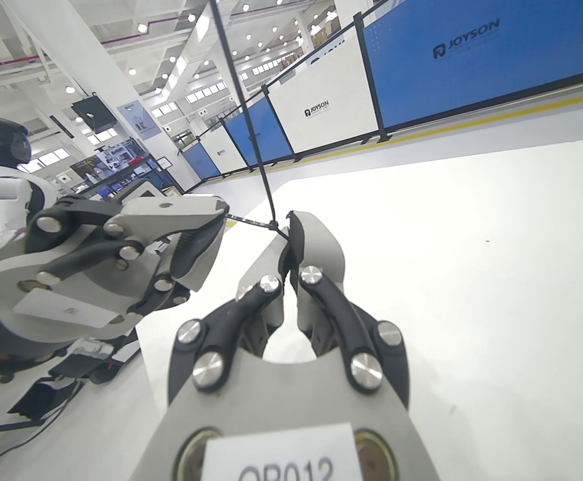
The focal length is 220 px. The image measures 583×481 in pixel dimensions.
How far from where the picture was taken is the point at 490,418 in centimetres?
13.7

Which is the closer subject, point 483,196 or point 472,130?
point 483,196

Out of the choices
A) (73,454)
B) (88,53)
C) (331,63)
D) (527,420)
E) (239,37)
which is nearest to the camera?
(527,420)

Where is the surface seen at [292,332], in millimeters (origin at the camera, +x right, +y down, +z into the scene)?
(-2, 127, 254)

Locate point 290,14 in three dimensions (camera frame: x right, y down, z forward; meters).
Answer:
(-0.111, -5.394, 5.083)

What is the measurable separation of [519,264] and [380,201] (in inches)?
8.44

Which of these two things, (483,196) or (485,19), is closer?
(483,196)

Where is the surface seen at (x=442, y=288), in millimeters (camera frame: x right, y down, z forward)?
(157, 62, 218)

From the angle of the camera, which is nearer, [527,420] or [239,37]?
[527,420]

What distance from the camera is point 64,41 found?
338.2cm

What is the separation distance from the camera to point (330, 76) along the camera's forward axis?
2.203m

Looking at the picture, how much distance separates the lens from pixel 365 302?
0.799 ft

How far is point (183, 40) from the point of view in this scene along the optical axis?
4819 millimetres

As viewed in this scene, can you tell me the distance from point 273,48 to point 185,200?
6930 mm

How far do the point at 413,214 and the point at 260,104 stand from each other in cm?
322.4

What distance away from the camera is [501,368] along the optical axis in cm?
15.4

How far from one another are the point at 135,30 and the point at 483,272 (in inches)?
282.88

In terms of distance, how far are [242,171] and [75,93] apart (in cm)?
421.0

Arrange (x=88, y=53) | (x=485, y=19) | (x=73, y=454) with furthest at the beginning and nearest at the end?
(x=88, y=53) → (x=485, y=19) → (x=73, y=454)

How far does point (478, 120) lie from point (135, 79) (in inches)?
271.33

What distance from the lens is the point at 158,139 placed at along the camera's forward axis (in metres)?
4.426

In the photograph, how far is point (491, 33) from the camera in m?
1.427

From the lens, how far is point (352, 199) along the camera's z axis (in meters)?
0.438
